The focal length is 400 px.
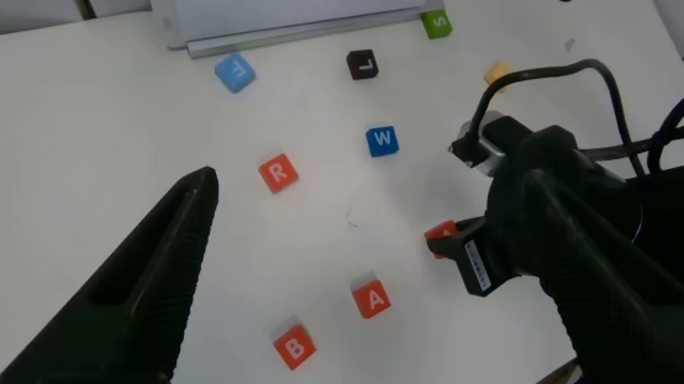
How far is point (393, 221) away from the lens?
450 mm

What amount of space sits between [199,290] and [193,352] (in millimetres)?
55

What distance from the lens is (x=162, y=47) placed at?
40.9cm

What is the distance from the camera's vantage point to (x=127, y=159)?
375 mm

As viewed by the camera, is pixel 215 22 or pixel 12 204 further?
pixel 215 22

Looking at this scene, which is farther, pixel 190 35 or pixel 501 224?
pixel 190 35

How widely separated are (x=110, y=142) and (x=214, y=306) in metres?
0.18

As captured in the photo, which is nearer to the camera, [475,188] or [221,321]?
[221,321]

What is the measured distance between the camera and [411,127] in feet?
1.59

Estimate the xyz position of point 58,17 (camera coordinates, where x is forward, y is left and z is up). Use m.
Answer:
(0.377, 0.274, 0.168)

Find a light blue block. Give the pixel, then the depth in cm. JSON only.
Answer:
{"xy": [233, 70], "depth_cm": 41.1}

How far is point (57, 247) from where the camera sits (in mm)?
340

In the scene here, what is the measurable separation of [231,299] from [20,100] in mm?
267

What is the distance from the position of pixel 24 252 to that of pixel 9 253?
11 millimetres

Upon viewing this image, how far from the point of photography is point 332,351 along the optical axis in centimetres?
39.7

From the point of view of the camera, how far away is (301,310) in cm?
39.6

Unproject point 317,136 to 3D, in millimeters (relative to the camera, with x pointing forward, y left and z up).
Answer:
(443, 27, 61)

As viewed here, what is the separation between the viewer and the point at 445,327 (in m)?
0.44
